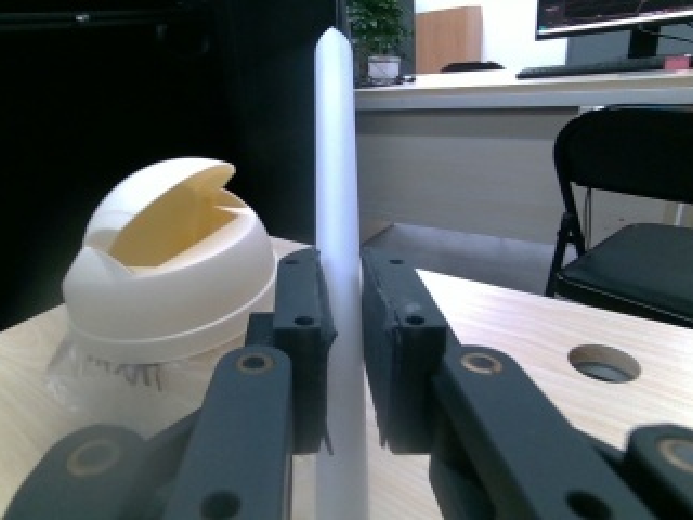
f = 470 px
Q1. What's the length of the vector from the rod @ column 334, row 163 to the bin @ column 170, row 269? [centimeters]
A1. Roughly 15.9 centimetres.

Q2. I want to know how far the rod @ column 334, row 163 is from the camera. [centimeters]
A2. Roughly 10.6 centimetres.

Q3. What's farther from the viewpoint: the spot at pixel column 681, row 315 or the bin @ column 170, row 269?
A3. The spot at pixel column 681, row 315.

